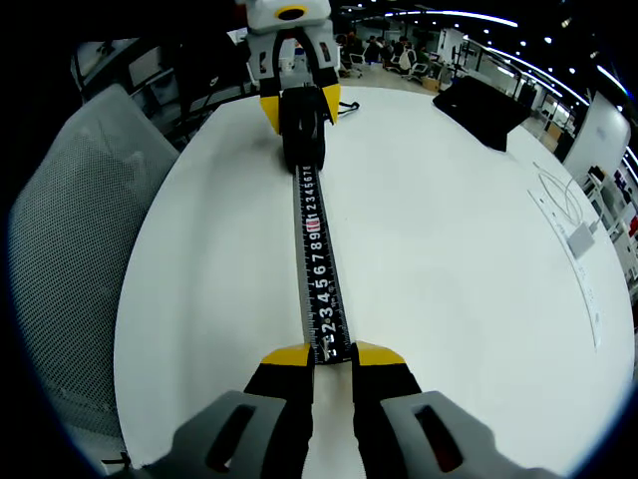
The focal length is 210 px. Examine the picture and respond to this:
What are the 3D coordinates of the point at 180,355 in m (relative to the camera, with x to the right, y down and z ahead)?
(-0.111, 0.084, 0.116)

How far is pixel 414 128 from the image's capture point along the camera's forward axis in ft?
1.01

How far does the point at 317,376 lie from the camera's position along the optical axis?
0.12m

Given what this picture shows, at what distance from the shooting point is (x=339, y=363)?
11.7 centimetres

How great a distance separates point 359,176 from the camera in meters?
0.22

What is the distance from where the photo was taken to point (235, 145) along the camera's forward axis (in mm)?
271

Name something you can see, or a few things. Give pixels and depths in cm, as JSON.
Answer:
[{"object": "blade", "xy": [317, 270], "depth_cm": 14.3}, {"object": "case", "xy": [301, 124], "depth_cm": 17.9}]

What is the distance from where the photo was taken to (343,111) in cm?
33.1

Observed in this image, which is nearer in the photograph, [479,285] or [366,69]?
[479,285]

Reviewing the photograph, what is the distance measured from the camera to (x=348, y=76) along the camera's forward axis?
10.780ft

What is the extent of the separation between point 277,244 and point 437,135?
329 millimetres

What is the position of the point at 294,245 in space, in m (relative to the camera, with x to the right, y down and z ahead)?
(-0.026, 0.001, 0.170)

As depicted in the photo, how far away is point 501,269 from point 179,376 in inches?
11.67

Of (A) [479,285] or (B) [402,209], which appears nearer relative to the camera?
(A) [479,285]

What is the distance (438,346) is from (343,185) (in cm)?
17.3

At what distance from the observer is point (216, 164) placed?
245mm

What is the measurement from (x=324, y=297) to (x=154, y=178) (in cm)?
32.5

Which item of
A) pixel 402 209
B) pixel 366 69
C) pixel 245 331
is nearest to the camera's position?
pixel 245 331
